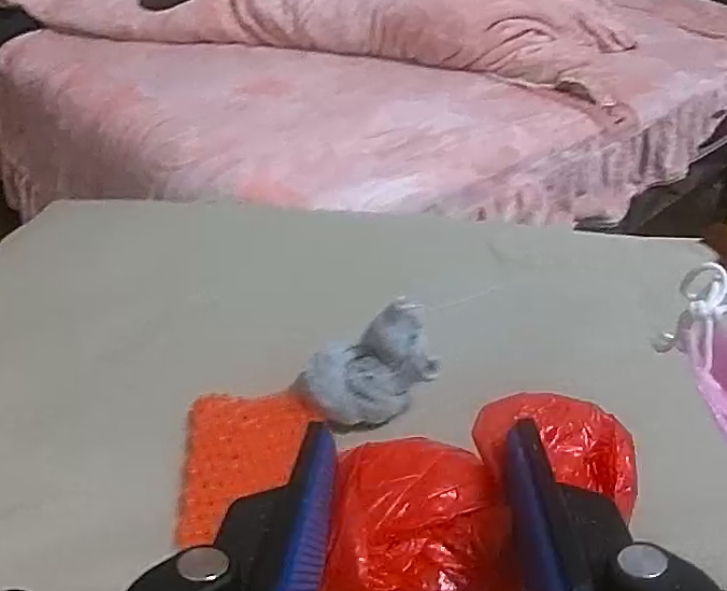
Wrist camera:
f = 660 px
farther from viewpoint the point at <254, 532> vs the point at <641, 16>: the point at <641, 16>
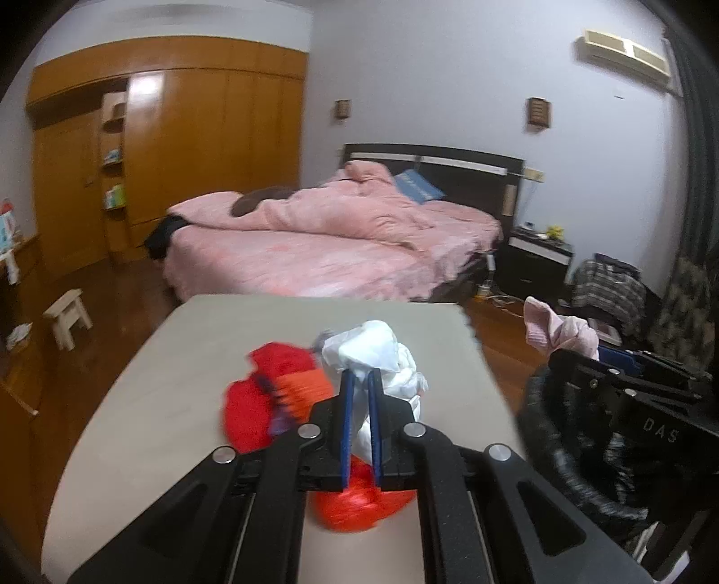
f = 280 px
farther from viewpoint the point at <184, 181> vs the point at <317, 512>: the point at <184, 181>
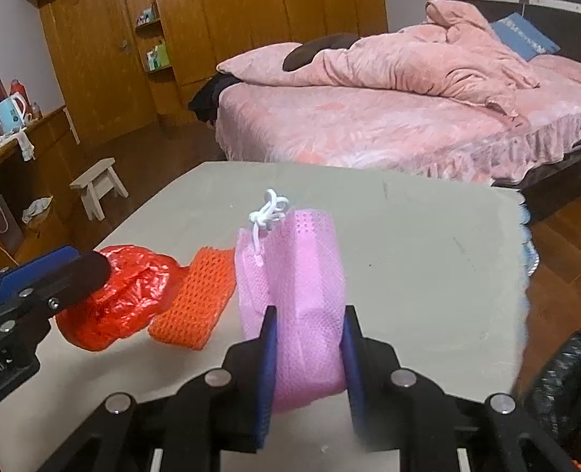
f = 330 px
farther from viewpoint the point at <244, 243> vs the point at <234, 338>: the point at <234, 338>
